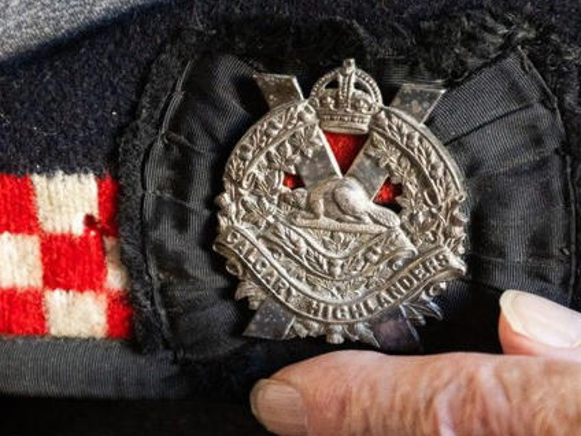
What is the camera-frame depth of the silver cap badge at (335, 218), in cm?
43.0
